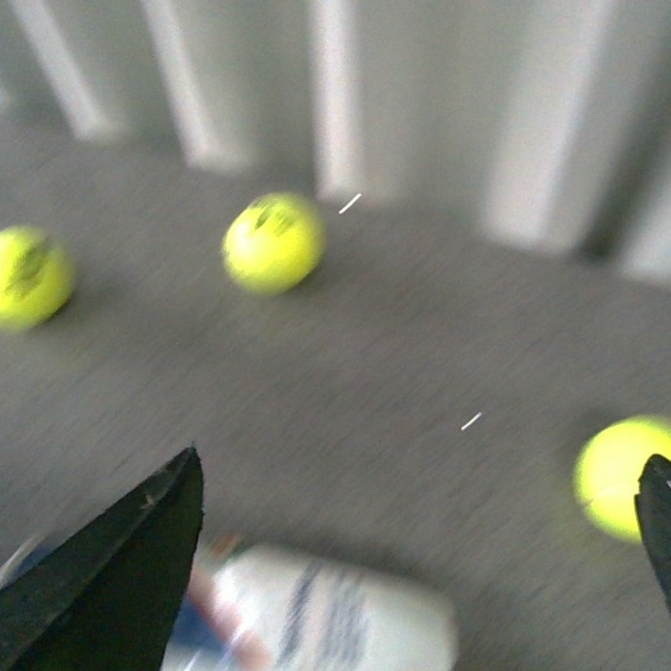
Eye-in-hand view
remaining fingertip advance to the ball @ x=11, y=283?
294 mm.
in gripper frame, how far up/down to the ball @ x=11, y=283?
95 mm down.
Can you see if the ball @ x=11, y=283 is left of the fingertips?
Yes.
